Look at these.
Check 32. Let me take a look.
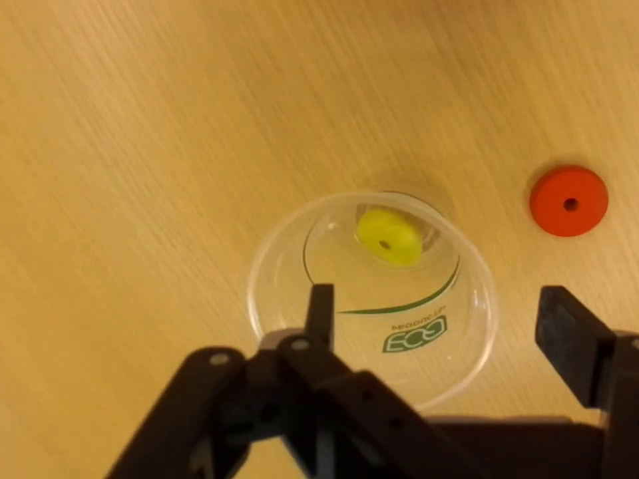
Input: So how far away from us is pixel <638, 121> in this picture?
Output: 232mm
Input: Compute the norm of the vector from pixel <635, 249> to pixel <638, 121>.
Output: 68mm
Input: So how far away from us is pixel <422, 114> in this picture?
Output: 257mm
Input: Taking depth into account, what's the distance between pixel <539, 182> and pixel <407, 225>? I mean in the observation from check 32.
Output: 72mm
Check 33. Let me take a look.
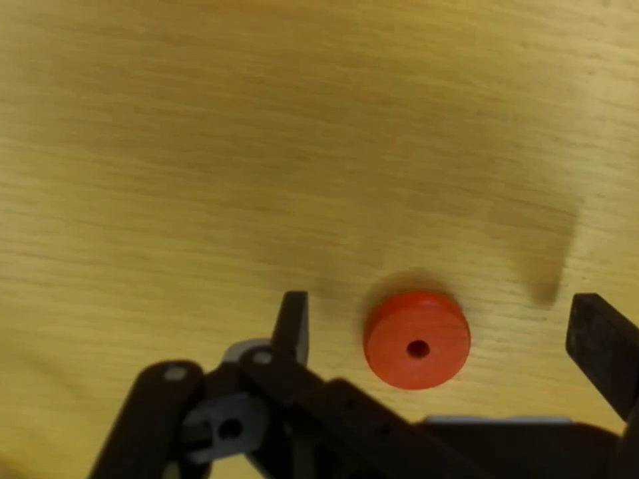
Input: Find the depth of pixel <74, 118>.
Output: 152mm
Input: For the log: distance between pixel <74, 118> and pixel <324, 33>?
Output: 79mm
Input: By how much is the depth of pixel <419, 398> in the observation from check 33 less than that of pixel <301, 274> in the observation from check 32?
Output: 113mm
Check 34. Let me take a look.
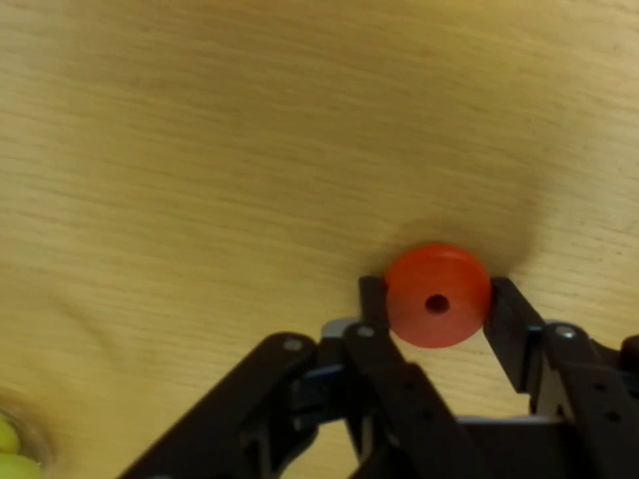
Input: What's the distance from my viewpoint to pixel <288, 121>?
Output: 155mm
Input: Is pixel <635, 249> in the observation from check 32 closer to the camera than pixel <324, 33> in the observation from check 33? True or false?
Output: false
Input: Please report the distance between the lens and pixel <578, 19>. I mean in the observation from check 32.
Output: 223mm
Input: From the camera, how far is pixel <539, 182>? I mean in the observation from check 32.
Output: 249mm
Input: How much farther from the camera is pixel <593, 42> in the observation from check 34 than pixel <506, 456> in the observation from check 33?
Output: 50mm
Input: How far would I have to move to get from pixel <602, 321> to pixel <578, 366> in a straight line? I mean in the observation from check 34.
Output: 79mm
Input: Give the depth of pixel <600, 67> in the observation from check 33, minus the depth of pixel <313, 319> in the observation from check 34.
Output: -44mm
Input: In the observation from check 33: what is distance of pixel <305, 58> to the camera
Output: 141mm
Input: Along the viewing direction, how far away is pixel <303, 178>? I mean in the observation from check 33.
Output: 156mm
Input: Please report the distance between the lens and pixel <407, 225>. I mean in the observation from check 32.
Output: 264mm
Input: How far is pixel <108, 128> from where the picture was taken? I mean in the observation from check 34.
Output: 162mm
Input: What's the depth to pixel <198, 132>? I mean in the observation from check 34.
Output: 159mm
